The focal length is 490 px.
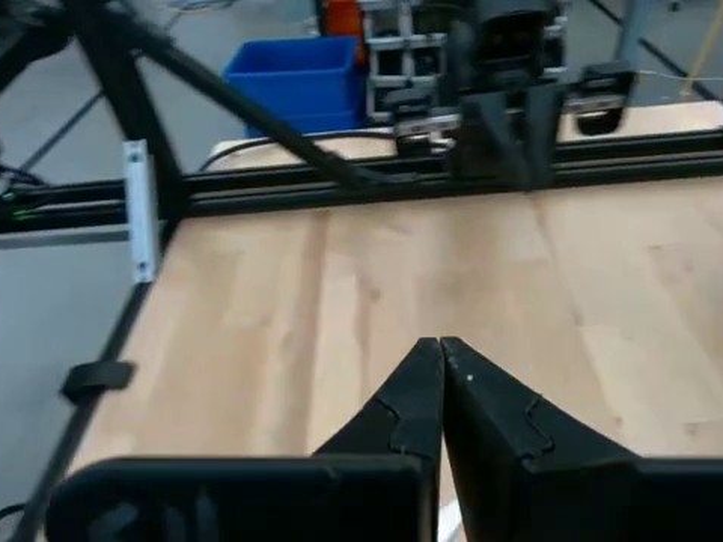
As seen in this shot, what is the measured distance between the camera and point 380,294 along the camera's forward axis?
0.480m

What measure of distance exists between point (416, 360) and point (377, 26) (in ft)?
7.132

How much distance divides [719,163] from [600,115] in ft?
0.968

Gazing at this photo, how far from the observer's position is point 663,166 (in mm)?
552

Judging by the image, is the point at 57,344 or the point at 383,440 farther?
the point at 57,344

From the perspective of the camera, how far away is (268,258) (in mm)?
540

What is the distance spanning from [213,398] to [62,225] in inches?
14.46

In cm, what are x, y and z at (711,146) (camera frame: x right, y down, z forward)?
(43.7, -15.5, 57.6)

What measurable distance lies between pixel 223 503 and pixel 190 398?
41.5 centimetres

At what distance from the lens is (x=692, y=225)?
497 millimetres

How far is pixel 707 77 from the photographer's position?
8.240 feet

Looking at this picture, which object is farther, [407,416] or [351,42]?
[351,42]

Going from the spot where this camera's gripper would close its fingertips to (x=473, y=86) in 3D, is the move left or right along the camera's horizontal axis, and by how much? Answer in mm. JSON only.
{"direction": "right", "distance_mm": 65}

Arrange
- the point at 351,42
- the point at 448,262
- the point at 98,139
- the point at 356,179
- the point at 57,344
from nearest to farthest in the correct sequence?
1. the point at 448,262
2. the point at 356,179
3. the point at 57,344
4. the point at 351,42
5. the point at 98,139

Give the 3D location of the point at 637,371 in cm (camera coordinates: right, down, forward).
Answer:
(22.6, 8.2, 38.2)

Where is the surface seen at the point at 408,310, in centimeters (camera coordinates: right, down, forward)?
(4.6, 3.8, 45.9)

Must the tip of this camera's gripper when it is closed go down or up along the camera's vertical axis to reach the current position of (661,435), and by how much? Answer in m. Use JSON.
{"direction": "down", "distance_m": 0.102}

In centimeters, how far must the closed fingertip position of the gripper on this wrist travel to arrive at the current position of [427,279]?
38.1

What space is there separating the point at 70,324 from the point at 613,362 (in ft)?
5.449

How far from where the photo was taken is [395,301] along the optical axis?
46.9cm

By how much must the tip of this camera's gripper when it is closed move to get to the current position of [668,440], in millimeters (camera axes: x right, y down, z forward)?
(207, 104, 230)

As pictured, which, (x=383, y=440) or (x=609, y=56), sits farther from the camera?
(x=609, y=56)

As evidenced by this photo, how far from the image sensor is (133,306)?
0.509 m

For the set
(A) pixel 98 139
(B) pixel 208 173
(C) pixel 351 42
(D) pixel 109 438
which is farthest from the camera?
(A) pixel 98 139

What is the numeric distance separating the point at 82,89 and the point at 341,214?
3443 millimetres

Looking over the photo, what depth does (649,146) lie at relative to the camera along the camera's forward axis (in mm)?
580

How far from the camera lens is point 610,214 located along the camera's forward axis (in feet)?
1.721
